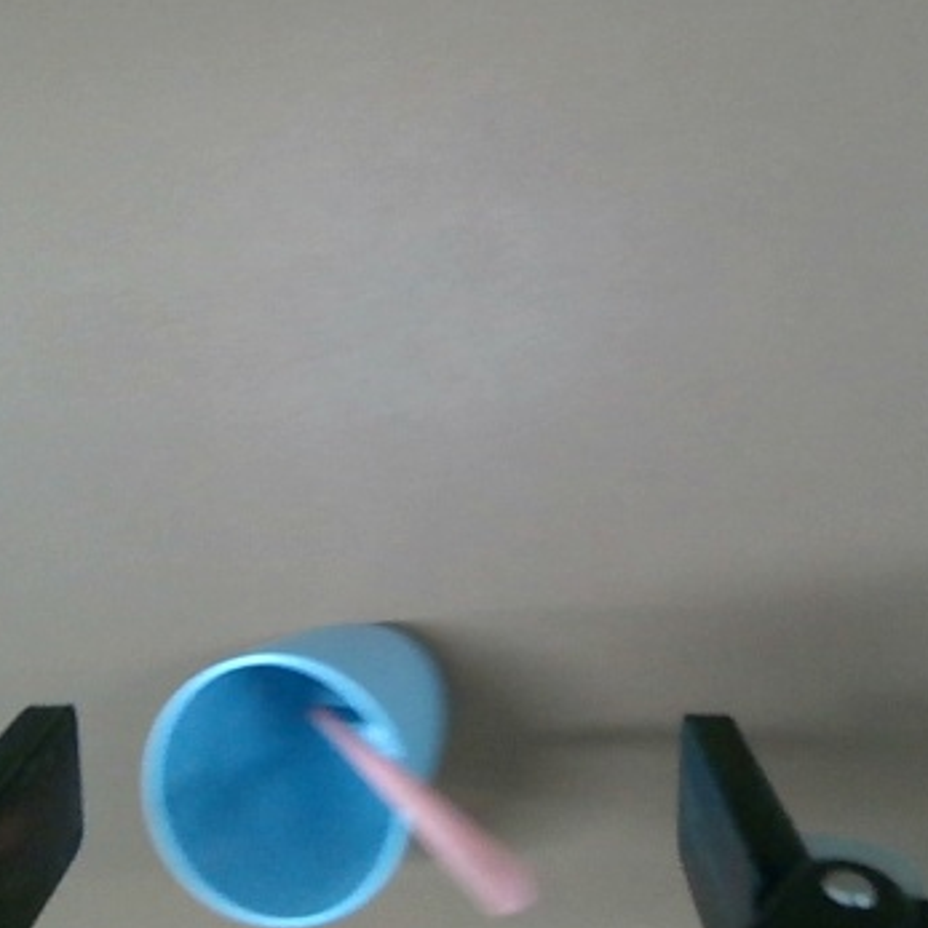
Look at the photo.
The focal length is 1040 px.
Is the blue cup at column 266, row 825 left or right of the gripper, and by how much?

Left 49 mm.

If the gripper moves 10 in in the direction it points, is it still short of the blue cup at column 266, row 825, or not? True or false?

False.

